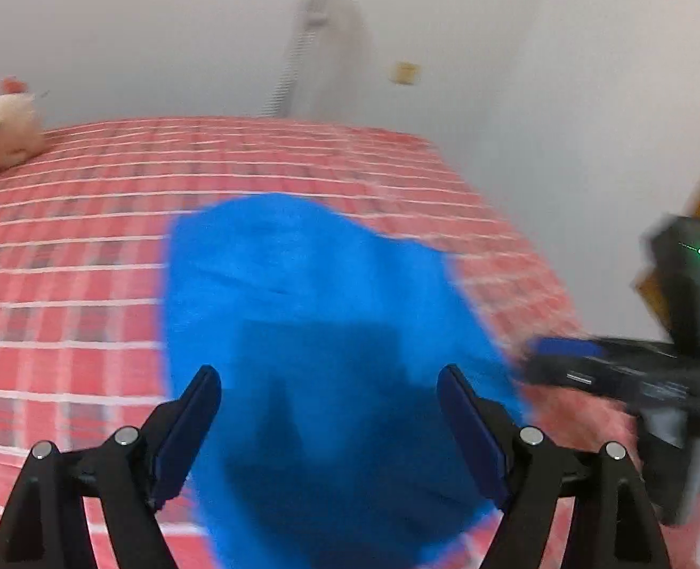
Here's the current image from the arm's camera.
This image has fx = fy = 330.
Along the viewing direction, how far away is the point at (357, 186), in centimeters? 55.0
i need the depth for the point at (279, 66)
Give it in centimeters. 91.0
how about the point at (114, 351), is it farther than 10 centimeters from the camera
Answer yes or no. yes
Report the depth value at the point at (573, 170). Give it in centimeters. 102.1
